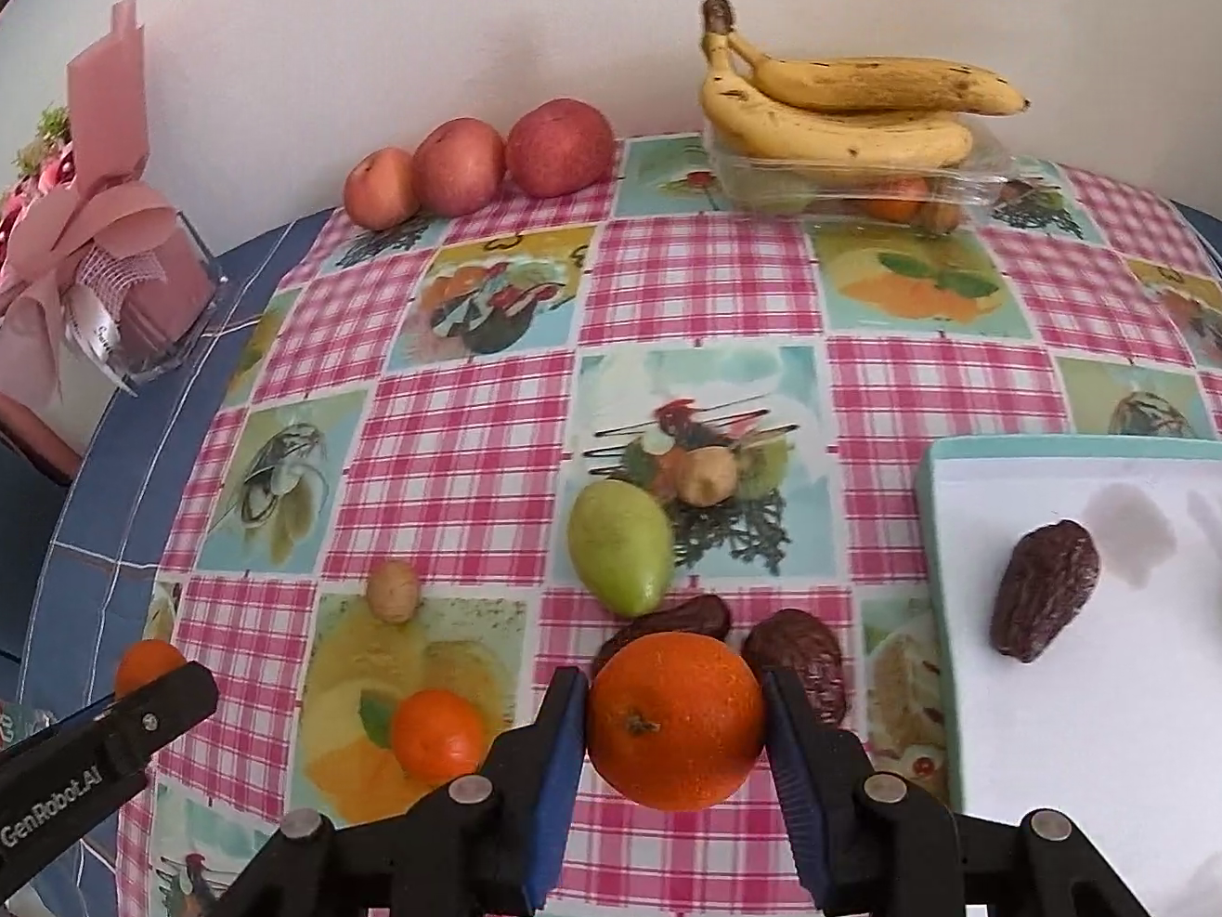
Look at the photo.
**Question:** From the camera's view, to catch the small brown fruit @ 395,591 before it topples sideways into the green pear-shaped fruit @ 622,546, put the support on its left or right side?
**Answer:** right

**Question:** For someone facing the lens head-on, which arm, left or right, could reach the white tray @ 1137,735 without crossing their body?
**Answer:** left

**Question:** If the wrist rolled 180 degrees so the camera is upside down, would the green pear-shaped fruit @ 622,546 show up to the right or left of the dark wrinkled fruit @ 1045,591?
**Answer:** right

